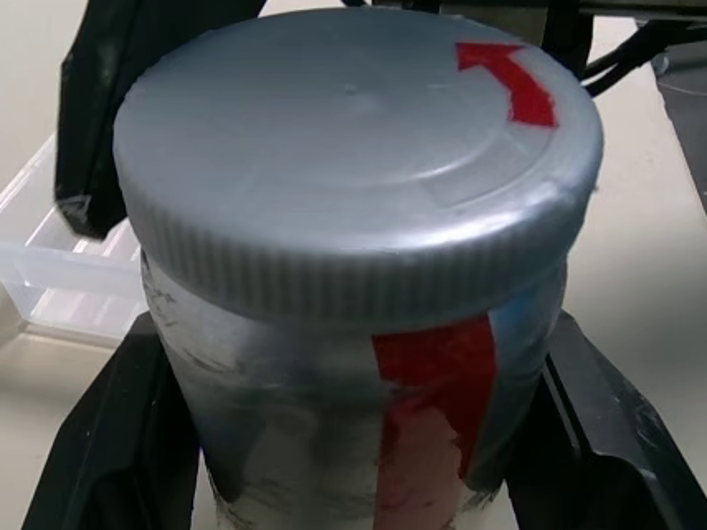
### How far are the spot at (195, 258) and the bottle at (301, 454) from each other, in millimetres?
27 mm

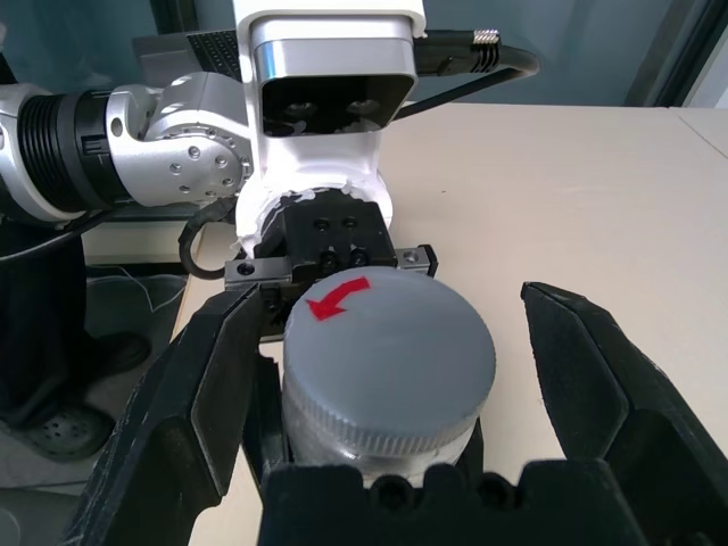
### How far are the spot at (105, 513) and the spot at (531, 206) from each other?
1) 467 mm 2) 850 mm
1) 467 mm

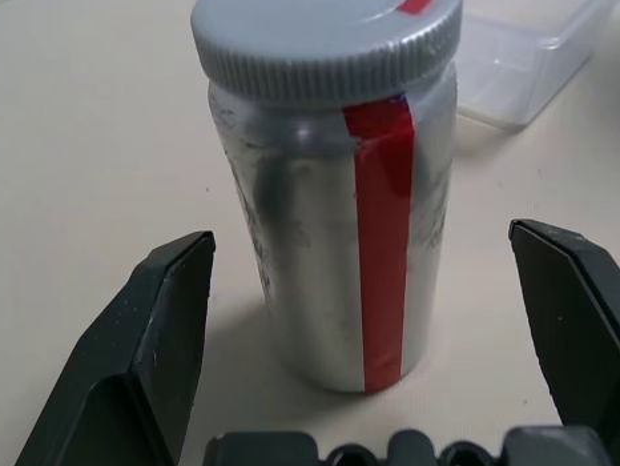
### How far are the spot at (410, 364) and the spot at (184, 35) from each other?
1) 525 mm 2) 142 mm 3) 273 mm 4) 74 mm
3) 273 mm

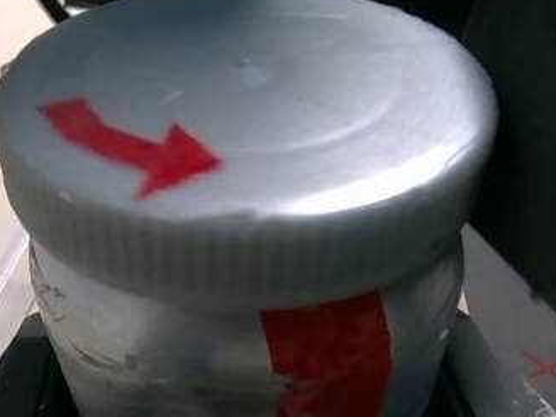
### How far are the spot at (200, 400) and the capped bottle at (227, 416) from each other, in millimetres?
3 mm

